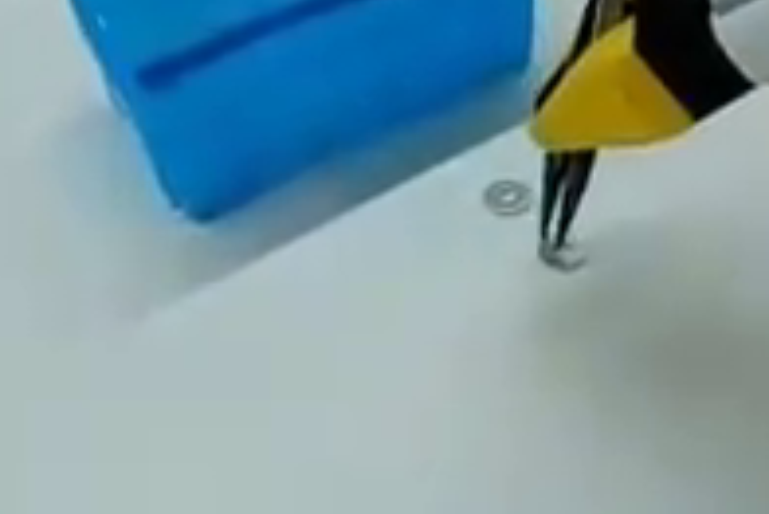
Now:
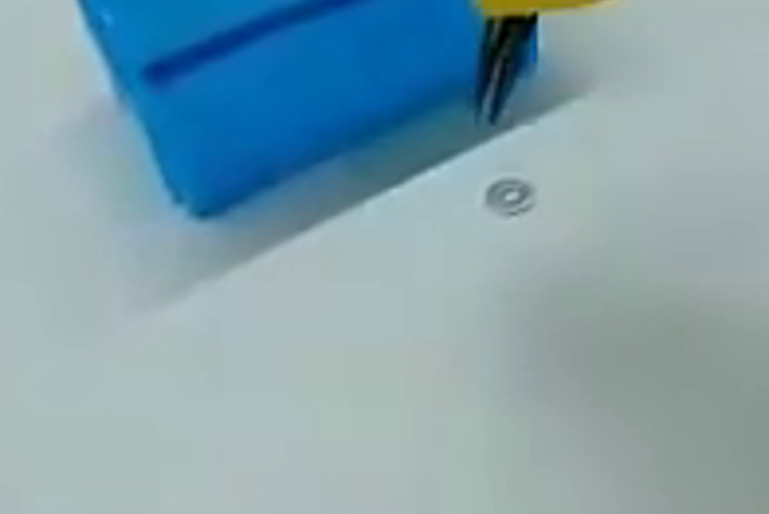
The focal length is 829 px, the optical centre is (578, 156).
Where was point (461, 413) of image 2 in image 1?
[460, 414]
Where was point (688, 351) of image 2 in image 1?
[686, 349]
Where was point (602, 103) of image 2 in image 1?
hidden
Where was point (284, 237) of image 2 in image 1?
[281, 239]
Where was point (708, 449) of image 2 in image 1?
[706, 446]
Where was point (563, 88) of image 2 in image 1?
hidden
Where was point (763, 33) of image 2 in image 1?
hidden
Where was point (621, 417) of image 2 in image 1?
[620, 416]
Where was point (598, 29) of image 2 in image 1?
hidden
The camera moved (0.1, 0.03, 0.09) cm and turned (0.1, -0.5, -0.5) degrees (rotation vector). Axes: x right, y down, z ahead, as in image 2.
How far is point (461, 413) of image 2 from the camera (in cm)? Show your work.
In image 1: (460, 414)
Lens distortion: too large to triangulate
Depth by eye ~ 21.7 cm
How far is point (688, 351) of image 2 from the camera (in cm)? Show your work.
In image 1: (686, 349)
Lens distortion: small
With the camera's turn undone = (686, 349) rotated by (-0.1, 0.5, 0.5) degrees = (692, 352)
Parallax in x = 692 - 688 = 4 px, too small to triangulate
Depth by eye ~ 23.7 cm
